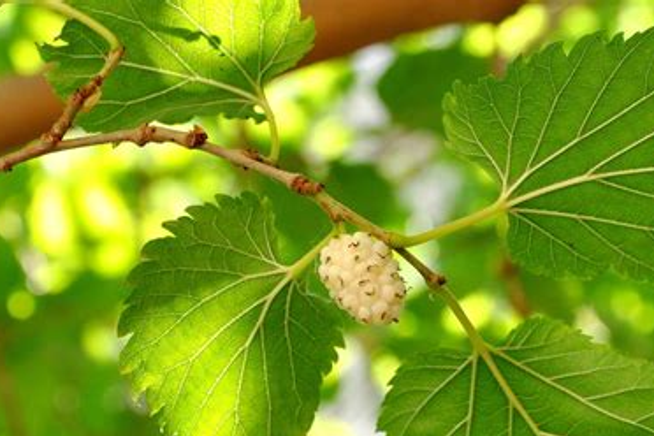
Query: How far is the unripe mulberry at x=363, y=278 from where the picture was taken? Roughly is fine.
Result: roughly 35 centimetres
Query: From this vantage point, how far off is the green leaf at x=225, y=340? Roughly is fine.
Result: roughly 38 centimetres
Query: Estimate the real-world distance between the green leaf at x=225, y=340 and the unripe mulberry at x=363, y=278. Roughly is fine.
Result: roughly 4 centimetres
